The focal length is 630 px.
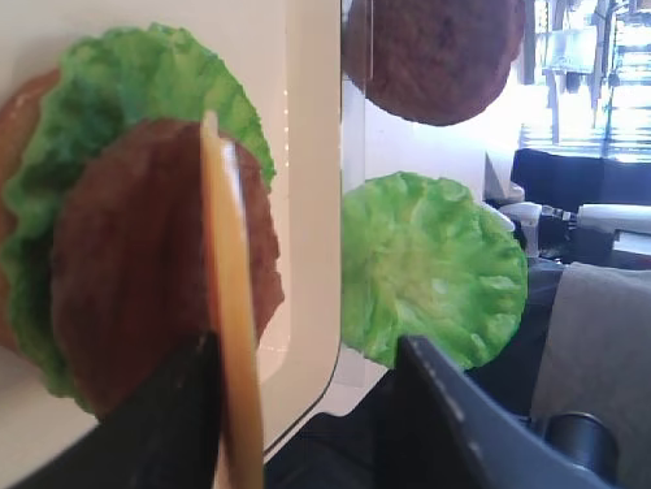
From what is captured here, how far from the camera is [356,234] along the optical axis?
35.5 centimetres

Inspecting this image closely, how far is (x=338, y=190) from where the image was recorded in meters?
0.304

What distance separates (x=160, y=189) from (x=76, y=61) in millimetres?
39

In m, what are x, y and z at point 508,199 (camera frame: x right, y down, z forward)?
(0.395, -0.097, 1.390)

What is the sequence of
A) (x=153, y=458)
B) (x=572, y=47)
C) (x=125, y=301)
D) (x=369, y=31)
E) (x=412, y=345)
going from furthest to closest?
1. (x=572, y=47)
2. (x=369, y=31)
3. (x=125, y=301)
4. (x=412, y=345)
5. (x=153, y=458)

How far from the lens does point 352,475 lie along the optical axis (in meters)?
0.523

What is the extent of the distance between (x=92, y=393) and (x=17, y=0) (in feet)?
0.341

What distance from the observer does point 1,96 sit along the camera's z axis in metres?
0.163

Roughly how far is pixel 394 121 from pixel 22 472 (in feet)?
1.061

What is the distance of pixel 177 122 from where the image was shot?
0.164m

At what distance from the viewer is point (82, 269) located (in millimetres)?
142

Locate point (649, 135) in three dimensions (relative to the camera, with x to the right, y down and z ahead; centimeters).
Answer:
(230.6, -77.8, 463.2)

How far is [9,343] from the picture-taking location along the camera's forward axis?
0.160 metres

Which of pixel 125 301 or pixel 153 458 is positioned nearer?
pixel 153 458

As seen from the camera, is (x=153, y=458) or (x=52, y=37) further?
(x=52, y=37)

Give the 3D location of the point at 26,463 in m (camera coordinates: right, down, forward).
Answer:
(-0.086, 0.063, 0.186)

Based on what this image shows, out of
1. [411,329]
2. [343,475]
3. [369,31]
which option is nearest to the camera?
[369,31]

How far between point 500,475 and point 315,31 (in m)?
0.245

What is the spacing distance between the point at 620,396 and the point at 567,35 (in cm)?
97.5

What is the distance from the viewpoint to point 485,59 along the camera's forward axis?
308mm

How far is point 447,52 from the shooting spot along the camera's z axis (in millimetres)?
316

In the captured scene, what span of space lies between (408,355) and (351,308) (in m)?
0.253

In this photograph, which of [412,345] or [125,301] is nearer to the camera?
[412,345]
